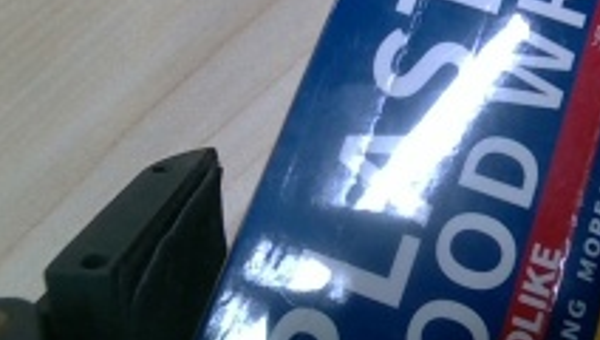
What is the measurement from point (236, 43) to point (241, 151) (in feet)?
0.080

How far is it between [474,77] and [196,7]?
81 millimetres

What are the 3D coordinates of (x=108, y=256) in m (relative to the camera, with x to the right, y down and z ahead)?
(-0.020, 0.009, 0.067)

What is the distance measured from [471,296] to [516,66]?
31 mm

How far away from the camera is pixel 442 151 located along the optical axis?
0.255 ft

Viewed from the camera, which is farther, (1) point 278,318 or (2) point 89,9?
(2) point 89,9

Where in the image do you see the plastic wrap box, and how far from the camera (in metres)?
[448, 160], 0.077 metres

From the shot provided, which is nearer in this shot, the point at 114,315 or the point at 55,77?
the point at 114,315

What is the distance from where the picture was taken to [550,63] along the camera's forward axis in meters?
0.079

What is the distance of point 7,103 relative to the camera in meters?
0.139

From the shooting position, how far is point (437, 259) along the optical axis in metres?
0.075

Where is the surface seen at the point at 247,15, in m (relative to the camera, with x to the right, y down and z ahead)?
(-0.011, -0.035, 0.139)

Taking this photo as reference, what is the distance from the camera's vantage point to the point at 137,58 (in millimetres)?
139

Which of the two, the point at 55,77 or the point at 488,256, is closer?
the point at 488,256

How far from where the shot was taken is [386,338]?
0.074 meters

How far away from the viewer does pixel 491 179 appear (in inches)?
3.01

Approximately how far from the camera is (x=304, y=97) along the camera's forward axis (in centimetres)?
8.2
